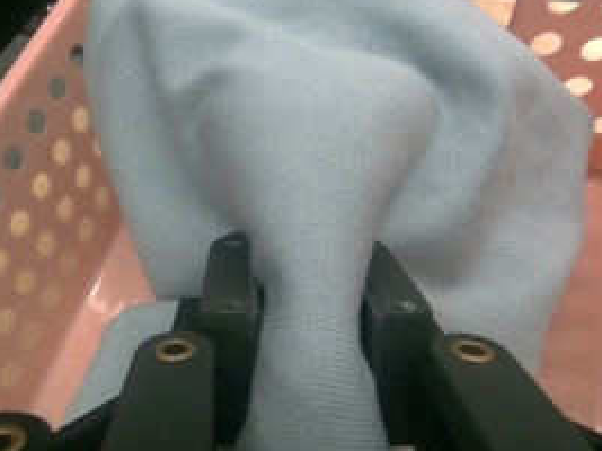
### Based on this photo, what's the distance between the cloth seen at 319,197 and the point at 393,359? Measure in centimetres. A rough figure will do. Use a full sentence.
A straight line from the cloth seen at 319,197 to the point at 393,359 would be 3 cm long.

